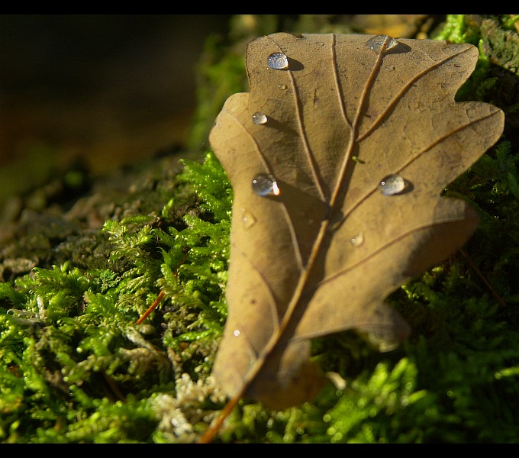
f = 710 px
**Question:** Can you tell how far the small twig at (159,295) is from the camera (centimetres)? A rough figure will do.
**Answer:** 13 centimetres

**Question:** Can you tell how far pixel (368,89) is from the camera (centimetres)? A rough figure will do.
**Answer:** 13 centimetres

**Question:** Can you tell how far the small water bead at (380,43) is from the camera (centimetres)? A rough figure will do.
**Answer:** 13 centimetres

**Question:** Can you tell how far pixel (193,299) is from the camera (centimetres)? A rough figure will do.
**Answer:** 12 centimetres

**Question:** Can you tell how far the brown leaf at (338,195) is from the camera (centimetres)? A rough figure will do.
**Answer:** 12 centimetres

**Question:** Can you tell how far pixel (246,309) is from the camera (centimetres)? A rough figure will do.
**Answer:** 11 centimetres

